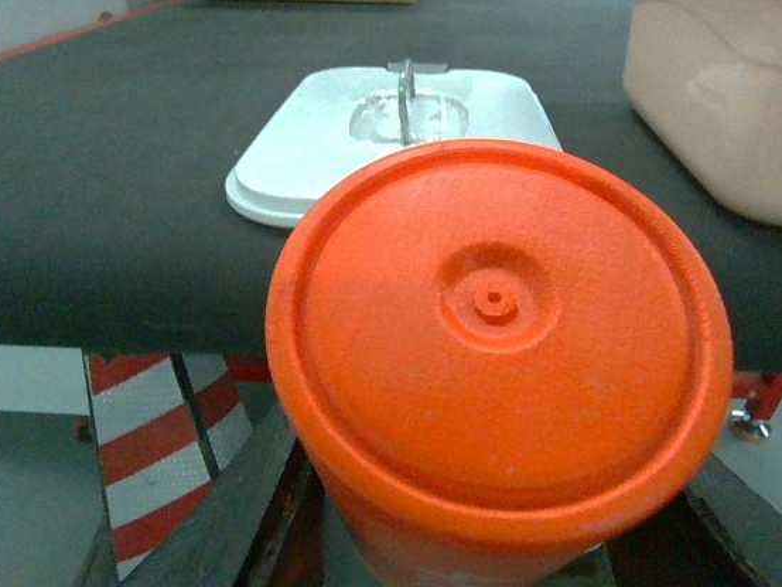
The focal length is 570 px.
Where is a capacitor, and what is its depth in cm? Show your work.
Location: (497, 361)
Edges: (396, 153), (604, 543)
Size in the image = sqrt((604 - 396)^2 + (543 - 153)^2) = 442 px
Real size: about 4.7 cm
Distance = focal length * real size / size in the image = 570 * 4.7 / 442 = 6.1 cm
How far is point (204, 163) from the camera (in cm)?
44.4
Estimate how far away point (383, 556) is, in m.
0.071
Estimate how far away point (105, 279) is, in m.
0.341
